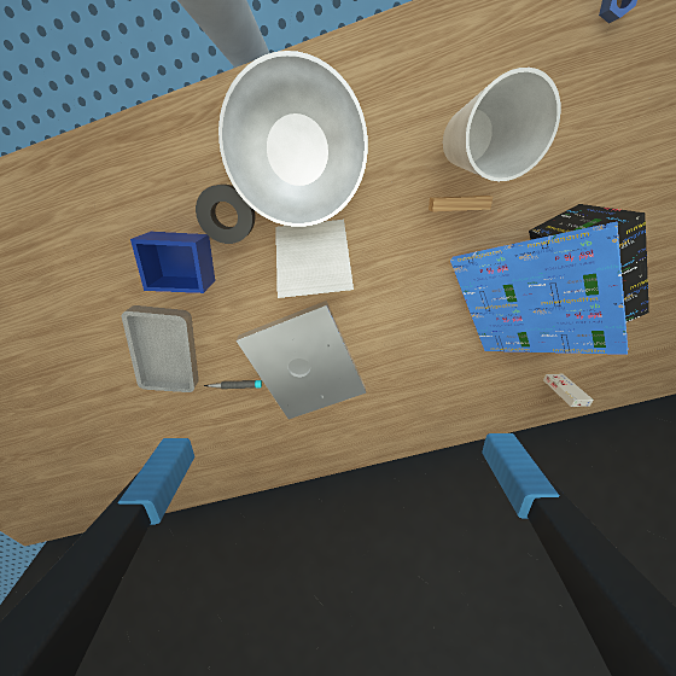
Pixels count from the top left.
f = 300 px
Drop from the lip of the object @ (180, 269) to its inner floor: 4 centimetres
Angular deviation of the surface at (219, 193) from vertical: 90°
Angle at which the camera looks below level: 60°
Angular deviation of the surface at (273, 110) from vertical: 61°
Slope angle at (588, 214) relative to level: 90°
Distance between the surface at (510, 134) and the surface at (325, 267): 25 centimetres
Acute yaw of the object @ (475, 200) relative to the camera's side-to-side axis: 2°
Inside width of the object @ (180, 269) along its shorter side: 5 centimetres
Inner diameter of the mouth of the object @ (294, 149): 15 centimetres
